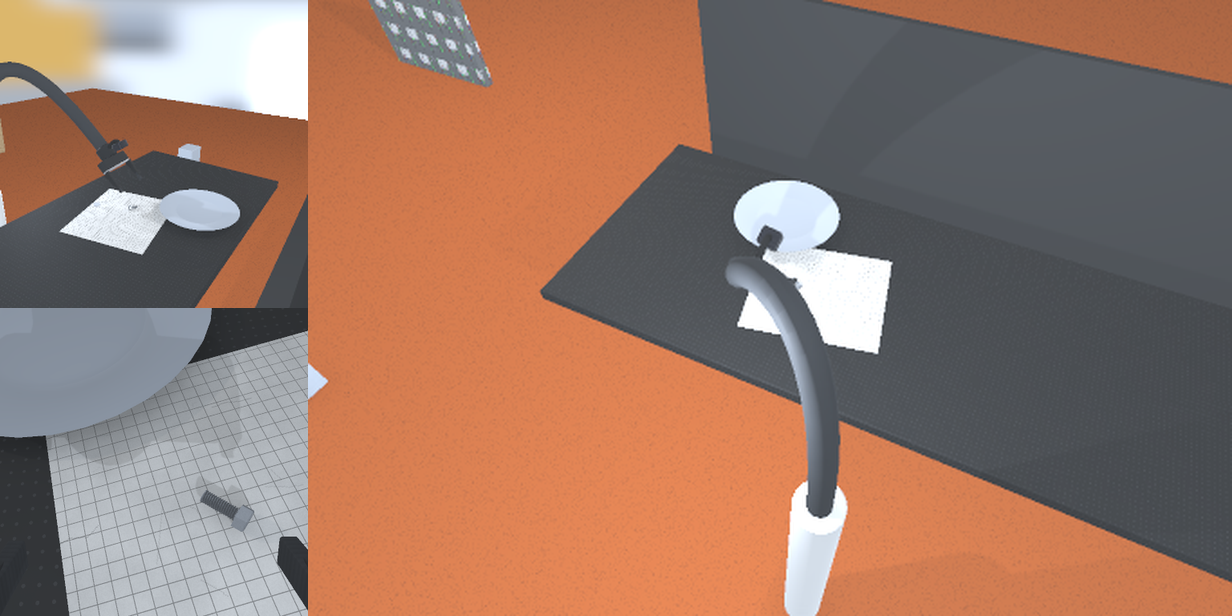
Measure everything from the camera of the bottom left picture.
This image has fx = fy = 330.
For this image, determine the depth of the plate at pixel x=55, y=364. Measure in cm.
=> Estimated at 25.3 centimetres.
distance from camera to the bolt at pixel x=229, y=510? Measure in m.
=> Approximately 0.178 metres.
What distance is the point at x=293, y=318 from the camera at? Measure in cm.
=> It's roughly 26.1 centimetres from the lens.
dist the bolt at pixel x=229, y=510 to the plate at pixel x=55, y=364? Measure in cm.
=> They're about 17.3 centimetres apart.
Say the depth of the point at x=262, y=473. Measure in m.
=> 0.197 metres from the camera.
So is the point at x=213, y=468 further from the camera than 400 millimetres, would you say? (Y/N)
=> N
